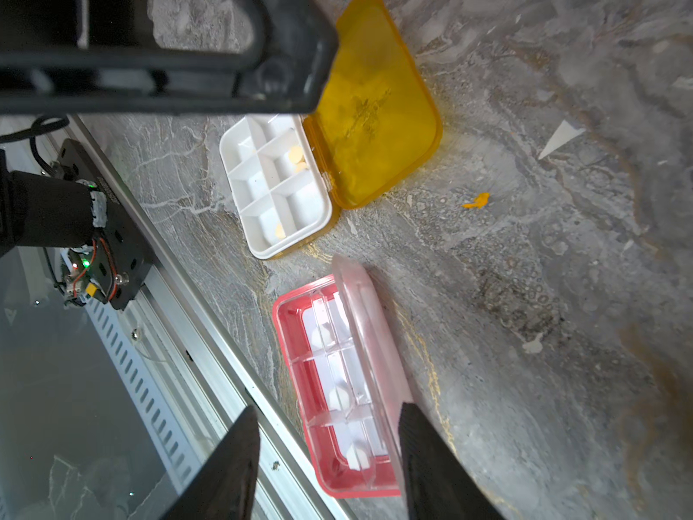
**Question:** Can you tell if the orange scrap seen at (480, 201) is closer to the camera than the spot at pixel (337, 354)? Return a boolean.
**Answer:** true

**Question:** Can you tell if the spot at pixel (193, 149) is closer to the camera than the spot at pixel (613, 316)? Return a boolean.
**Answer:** false

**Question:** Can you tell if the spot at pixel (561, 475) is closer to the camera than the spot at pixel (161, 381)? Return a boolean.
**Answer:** true

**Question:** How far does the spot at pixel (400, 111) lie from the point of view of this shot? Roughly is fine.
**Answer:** 167 millimetres

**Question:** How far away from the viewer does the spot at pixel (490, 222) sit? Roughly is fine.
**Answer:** 154 millimetres

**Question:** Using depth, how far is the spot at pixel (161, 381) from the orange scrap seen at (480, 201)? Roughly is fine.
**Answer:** 284 millimetres

